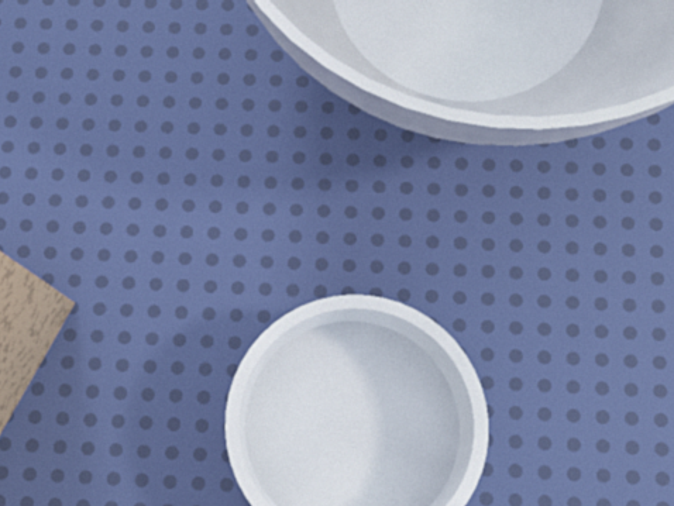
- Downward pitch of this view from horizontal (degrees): 78
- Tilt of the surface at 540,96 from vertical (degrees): 34
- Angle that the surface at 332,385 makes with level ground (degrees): 0
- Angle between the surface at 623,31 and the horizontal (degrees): 57
